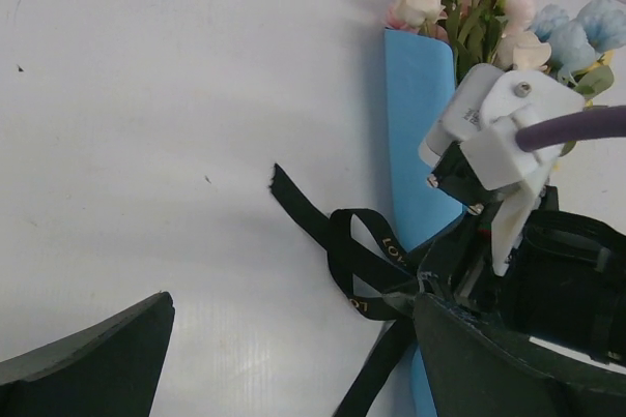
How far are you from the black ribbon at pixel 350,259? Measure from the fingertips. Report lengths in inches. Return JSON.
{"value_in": 8.5}
